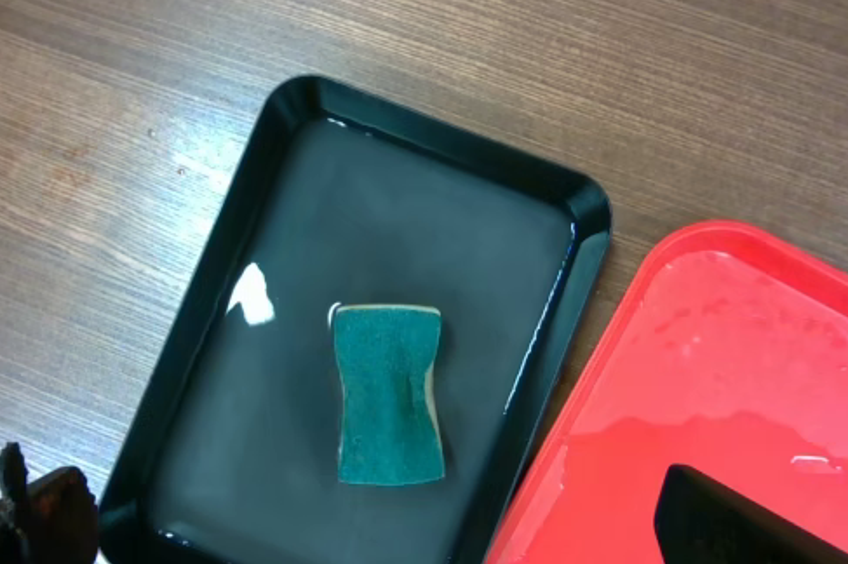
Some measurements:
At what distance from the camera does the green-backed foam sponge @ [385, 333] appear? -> Maybe 28.5cm.
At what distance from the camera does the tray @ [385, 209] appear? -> Maybe 32.1cm.
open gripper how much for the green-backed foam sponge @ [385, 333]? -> 4.5cm, roughly.
